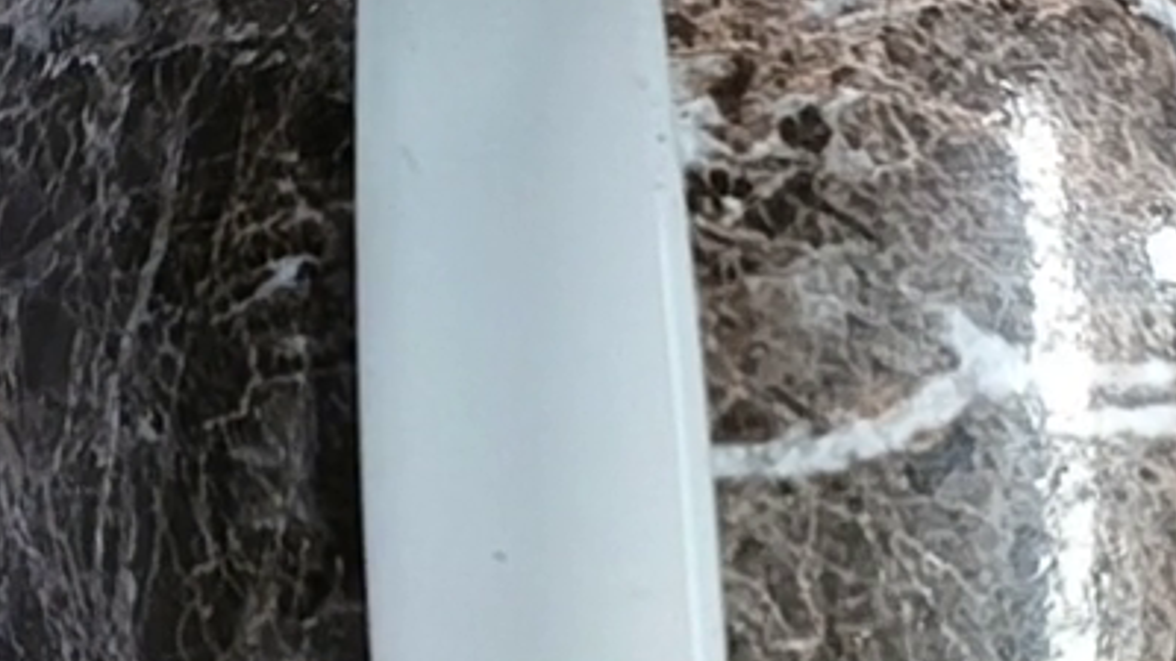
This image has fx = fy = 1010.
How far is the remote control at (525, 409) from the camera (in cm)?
8.1
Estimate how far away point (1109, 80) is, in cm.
10.8
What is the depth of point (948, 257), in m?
0.106
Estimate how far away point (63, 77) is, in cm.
12.4
